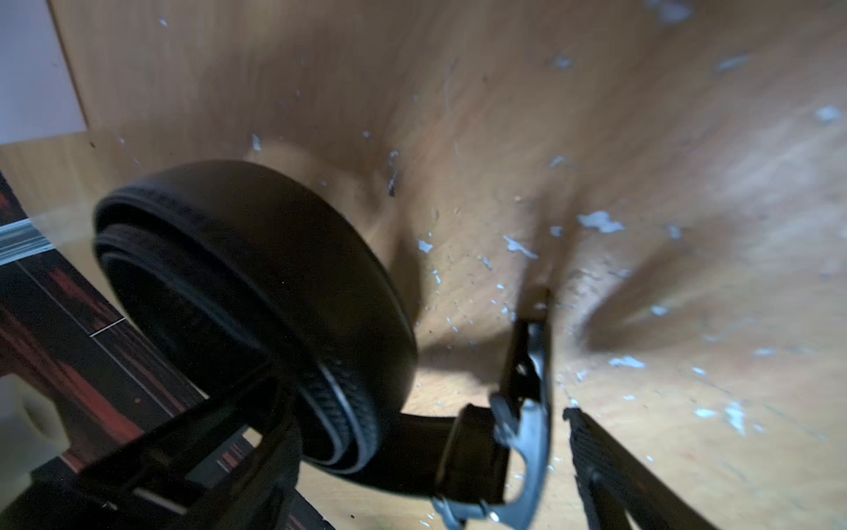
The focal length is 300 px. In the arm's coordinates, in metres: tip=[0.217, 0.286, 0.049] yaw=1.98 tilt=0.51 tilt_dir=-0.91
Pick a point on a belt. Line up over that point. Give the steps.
Belt: pixel (275, 257)
Spot straight below the gripper: (476, 335)
Error right in the image ≈ -0.040 m
Error up in the image ≈ 0.054 m
Image right, in the arm's axes = (cos(yaw), sin(yaw)) = (cos(1.98), sin(1.98)) = (-0.398, 0.917)
Image up, in the arm's axes = (-sin(yaw), cos(yaw)) = (-0.917, -0.398)
Move = error right · image right + error up · image up = -0.040 · (-0.398, 0.917) + 0.054 · (-0.917, -0.398) = (-0.034, -0.058) m
New position = tip + move = (0.217, 0.286) + (-0.034, -0.058) = (0.183, 0.228) m
Distance to move = √((-0.034)² + (-0.058)²) = 0.067 m
Already lined up (within 0.02 m)? 0.067 ≥ 0.02, so no
